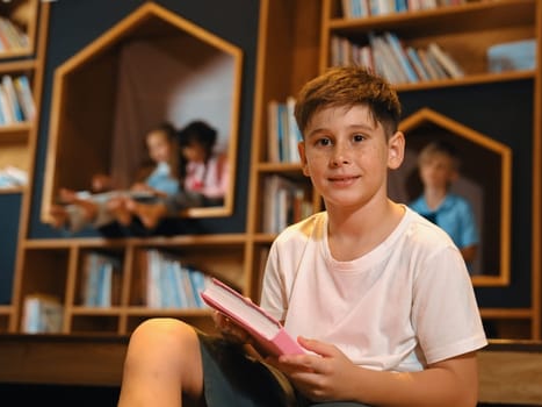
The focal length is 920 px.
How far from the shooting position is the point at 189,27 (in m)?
4.08

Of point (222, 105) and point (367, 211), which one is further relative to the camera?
point (222, 105)

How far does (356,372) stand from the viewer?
4.21ft

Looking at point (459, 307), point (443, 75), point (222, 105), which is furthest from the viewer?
point (222, 105)

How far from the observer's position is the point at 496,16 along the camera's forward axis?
3542mm

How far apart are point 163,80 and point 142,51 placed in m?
0.19

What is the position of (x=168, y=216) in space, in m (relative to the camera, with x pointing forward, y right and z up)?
(3.89, -0.43, -0.06)

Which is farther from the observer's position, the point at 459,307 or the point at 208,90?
the point at 208,90

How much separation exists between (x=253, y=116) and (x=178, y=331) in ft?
8.44

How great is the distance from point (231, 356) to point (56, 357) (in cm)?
115

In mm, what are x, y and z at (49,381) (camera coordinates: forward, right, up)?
(2424, -578, -465)

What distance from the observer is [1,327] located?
14.4 ft

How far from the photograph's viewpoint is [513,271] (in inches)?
127

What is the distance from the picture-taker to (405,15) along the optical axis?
357 centimetres

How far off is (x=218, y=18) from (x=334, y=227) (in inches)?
106

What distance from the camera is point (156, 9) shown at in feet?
13.7

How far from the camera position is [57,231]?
13.7ft

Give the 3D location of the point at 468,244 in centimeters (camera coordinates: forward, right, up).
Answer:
(336, 73, -15)

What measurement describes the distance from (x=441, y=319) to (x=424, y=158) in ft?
7.35

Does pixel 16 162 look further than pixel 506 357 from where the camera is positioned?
Yes

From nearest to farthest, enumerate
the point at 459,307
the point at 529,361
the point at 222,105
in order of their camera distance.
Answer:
the point at 459,307 < the point at 529,361 < the point at 222,105

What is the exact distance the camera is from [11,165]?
15.2 ft

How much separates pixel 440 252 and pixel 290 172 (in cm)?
236
